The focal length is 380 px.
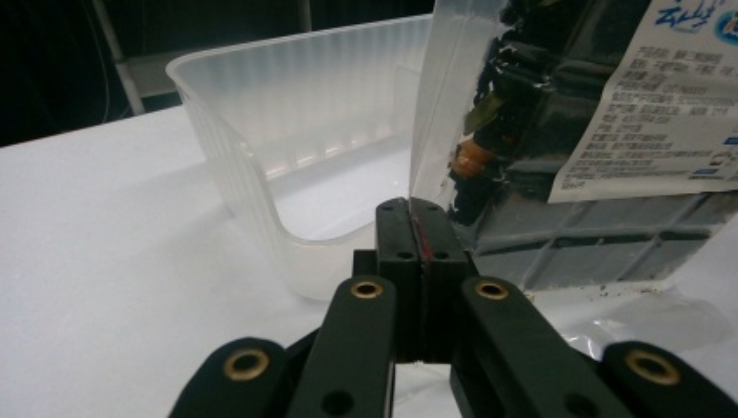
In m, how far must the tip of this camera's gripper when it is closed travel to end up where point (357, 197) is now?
0.151

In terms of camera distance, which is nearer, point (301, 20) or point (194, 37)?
point (194, 37)

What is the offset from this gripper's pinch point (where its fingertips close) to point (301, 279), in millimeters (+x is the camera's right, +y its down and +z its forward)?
(-41, 27, 64)

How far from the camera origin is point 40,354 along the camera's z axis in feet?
0.547

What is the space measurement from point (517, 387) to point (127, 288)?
0.680ft

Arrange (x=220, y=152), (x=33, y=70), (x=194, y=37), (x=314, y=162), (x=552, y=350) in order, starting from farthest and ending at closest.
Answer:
(x=194, y=37) > (x=33, y=70) > (x=314, y=162) > (x=220, y=152) > (x=552, y=350)

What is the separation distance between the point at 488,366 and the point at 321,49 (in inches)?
9.63

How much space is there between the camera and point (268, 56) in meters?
0.237

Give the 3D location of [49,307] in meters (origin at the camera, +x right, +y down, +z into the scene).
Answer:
(-0.158, 0.049, 0.186)

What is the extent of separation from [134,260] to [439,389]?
177mm

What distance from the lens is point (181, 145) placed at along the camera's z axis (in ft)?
1.033

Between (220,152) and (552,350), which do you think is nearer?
(552,350)

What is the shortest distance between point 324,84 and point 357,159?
6.3 centimetres

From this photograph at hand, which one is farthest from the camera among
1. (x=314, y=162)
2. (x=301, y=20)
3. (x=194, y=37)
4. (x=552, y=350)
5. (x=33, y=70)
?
(x=301, y=20)

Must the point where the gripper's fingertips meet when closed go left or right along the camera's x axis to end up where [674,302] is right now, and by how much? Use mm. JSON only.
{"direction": "right", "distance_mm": 153}

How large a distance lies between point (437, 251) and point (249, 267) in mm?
152

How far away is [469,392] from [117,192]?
276 millimetres

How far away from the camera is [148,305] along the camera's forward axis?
0.188 m

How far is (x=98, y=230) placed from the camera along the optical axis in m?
0.230

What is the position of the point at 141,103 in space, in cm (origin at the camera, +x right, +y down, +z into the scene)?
(-86.2, -40.0, 143.1)

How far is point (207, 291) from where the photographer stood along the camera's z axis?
7.73 inches

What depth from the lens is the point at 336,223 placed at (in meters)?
0.241

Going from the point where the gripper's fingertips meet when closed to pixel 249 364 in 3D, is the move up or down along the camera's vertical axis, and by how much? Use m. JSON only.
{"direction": "down", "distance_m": 0.017}

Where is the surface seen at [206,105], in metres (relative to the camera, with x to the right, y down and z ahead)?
(-0.071, -0.045, 0.165)

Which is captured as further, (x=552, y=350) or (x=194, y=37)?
(x=194, y=37)

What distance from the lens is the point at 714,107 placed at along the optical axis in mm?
114

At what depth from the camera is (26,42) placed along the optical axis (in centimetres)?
131.9
